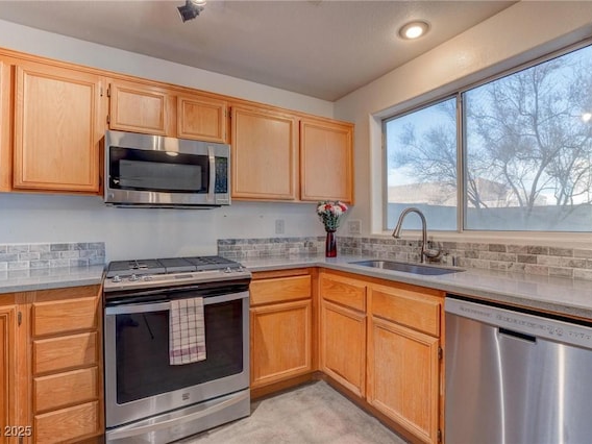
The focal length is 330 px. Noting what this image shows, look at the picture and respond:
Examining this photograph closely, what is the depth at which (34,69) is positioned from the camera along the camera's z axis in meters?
1.87

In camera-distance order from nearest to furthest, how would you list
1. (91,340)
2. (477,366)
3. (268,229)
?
(477,366) < (91,340) < (268,229)

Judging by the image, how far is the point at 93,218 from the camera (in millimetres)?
2250

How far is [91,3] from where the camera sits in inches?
72.6

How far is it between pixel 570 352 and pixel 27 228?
2.81 metres

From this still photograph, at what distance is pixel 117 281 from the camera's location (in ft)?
5.63

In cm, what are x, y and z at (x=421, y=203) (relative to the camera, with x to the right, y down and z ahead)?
(100, -14, 256)

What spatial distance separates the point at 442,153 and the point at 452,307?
1.35 metres

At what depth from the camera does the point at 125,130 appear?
2089mm

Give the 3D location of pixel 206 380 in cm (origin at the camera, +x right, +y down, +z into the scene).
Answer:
(-52, 93, 194)

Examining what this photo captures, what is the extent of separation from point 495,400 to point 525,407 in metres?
0.12

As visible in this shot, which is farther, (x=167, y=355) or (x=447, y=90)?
(x=447, y=90)

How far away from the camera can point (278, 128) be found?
8.63ft

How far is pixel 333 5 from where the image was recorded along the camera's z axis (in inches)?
72.0

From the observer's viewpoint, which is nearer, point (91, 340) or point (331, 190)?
point (91, 340)

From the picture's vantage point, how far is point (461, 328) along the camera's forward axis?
1454mm

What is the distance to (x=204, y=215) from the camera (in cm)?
261

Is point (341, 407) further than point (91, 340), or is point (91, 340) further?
point (341, 407)

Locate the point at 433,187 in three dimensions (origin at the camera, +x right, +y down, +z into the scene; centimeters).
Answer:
(106, -27, 248)

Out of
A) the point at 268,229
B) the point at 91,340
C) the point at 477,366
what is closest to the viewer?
the point at 477,366

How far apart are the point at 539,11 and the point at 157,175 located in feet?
7.64

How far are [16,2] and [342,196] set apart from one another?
245 cm

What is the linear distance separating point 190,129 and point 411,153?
1.72m
